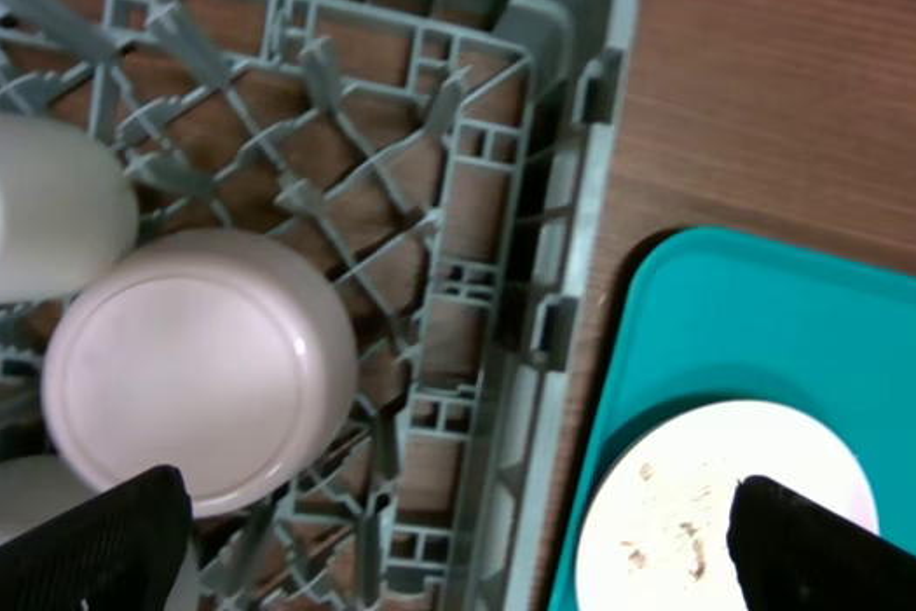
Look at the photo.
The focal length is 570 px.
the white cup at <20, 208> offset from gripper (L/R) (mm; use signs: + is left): 135
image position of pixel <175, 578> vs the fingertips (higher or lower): lower
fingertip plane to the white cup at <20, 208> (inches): 3.8
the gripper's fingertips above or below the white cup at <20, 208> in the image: below
